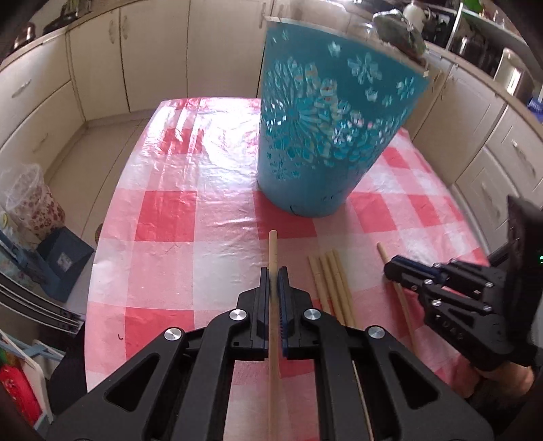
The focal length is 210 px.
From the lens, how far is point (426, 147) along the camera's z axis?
72.1 centimetres

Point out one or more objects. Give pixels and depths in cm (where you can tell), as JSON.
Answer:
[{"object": "single pale wooden chopstick", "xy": [272, 248]}, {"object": "glossy red-and-white checked plastic cloth", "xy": [176, 217], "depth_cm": 17.1}]

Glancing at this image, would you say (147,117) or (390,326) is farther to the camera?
(147,117)

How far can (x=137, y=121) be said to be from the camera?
945 millimetres

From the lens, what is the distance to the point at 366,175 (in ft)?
0.84

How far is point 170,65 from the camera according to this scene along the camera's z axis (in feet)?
2.37

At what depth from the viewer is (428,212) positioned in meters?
0.24

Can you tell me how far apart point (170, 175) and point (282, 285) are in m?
0.17

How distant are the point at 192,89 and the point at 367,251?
1.09 m

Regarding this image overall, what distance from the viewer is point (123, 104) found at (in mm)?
826

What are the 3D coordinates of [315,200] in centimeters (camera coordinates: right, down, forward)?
(3.9, -1.7, 17.6)

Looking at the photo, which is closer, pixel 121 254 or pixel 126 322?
pixel 126 322

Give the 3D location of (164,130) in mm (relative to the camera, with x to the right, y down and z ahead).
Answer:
(-140, -120, 234)

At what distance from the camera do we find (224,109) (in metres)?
0.29

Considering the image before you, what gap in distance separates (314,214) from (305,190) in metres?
0.04

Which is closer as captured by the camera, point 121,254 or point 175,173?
point 121,254

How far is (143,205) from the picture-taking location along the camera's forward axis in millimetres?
169

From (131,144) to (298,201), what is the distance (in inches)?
40.83
